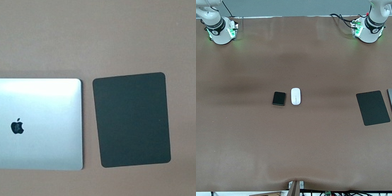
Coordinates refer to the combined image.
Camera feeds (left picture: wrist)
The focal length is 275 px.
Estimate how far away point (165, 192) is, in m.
0.658
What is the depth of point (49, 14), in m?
0.602
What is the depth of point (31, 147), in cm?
64.3
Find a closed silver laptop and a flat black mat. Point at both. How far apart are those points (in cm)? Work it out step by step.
Closed silver laptop: pixel (18, 124), depth ~ 63.5 cm
Flat black mat: pixel (132, 120), depth ~ 63.2 cm
Offset in the image plane ~ 26.6 cm
Depth offset = 63.5 - 63.2 = 0.3 cm
Distance = sqrt(offset in the image plane**2 + depth offset**2) = sqrt(26.6**2 + 0.3**2) = 26.6 cm
